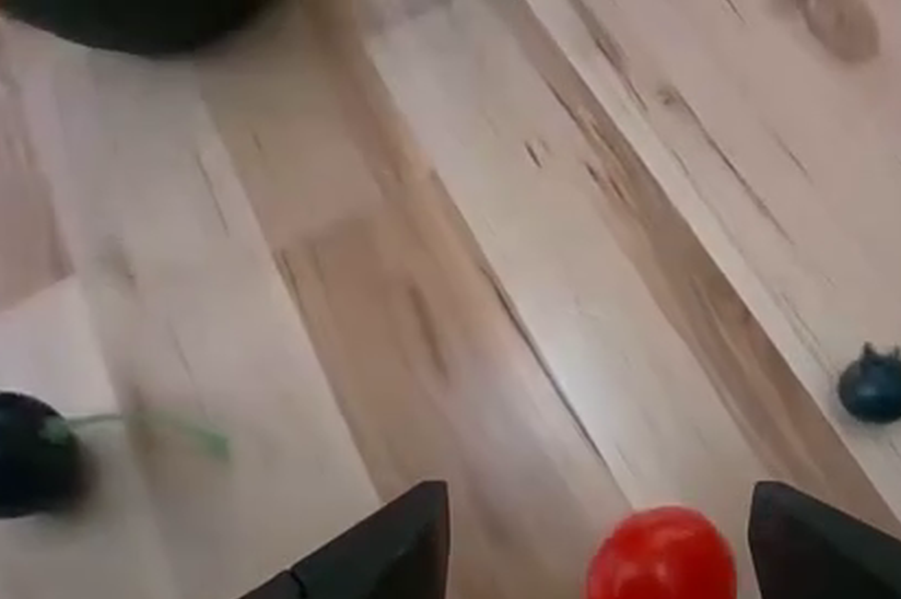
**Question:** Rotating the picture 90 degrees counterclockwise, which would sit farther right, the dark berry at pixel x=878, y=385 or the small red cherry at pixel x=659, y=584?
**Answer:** the small red cherry

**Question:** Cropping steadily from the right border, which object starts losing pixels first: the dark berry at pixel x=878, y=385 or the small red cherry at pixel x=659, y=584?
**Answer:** the dark berry

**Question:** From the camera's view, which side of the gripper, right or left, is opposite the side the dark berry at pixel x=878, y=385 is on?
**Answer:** left

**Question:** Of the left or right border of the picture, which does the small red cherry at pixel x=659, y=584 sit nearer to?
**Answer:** right

